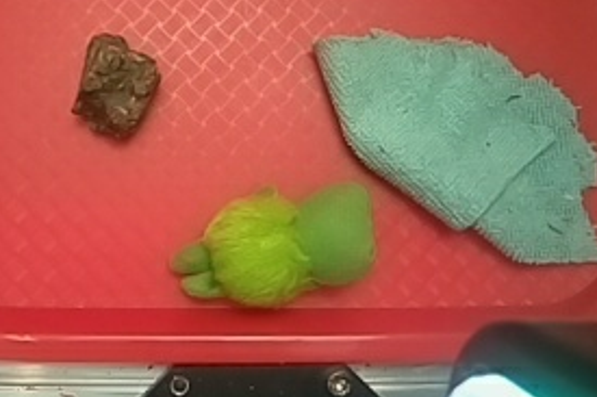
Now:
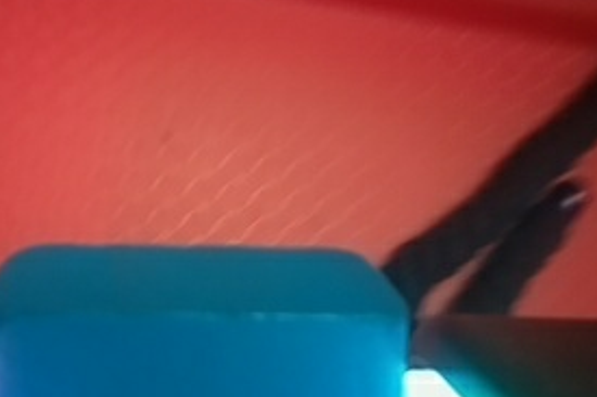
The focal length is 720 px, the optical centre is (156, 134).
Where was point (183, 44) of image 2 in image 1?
out of view
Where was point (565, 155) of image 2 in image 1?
out of view
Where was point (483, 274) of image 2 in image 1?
out of view
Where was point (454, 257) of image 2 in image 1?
out of view
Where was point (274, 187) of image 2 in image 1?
out of view
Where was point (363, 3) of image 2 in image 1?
out of view
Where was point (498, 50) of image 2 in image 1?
out of view
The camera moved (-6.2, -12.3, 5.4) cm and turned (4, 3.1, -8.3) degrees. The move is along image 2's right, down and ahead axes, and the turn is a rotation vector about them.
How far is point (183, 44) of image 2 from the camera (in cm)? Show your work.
In image 1: out of view, so can't triangulate
Depth by eye ≈ 26.4 cm
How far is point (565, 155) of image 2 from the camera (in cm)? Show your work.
In image 1: out of view, so can't triangulate
Depth by eye ≈ 25.5 cm
